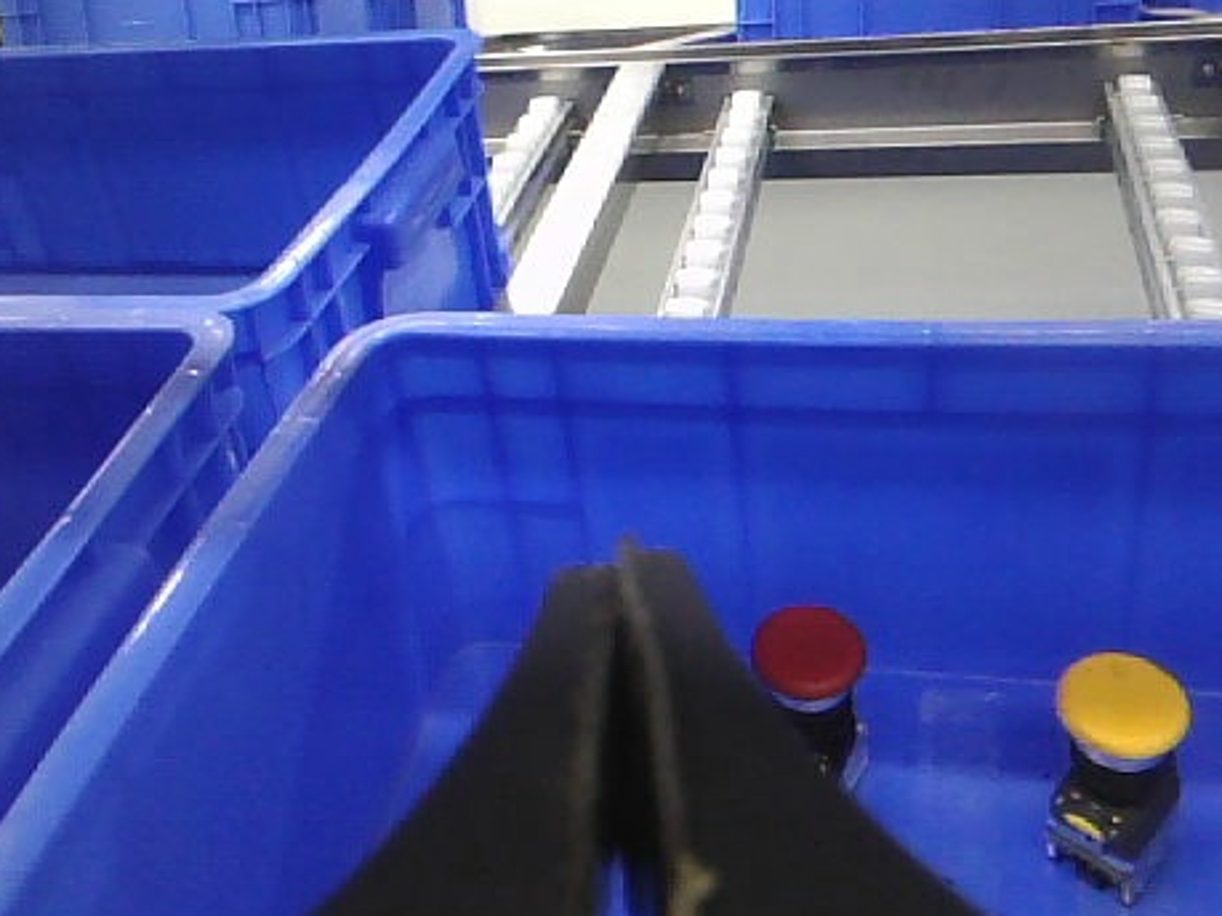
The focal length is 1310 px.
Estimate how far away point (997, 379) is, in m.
0.446
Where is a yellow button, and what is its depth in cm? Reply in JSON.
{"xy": [1124, 709], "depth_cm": 40.9}
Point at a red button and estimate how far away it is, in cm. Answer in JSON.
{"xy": [810, 651], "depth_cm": 44.5}
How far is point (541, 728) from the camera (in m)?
0.085
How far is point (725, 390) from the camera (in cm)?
47.1
